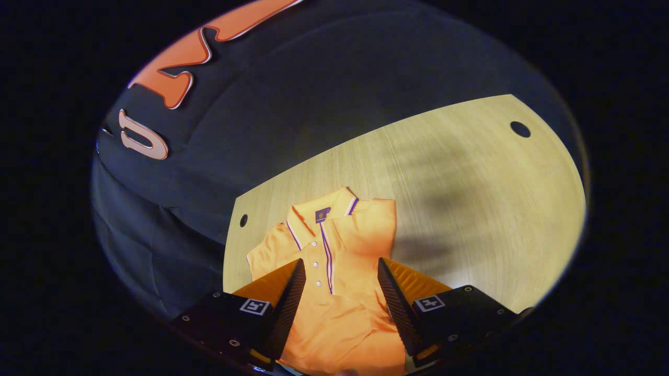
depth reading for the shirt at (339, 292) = 0.225 m
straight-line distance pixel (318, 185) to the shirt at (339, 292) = 0.261 m
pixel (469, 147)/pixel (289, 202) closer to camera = Pixel (469, 147)
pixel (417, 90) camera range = 0.252 m
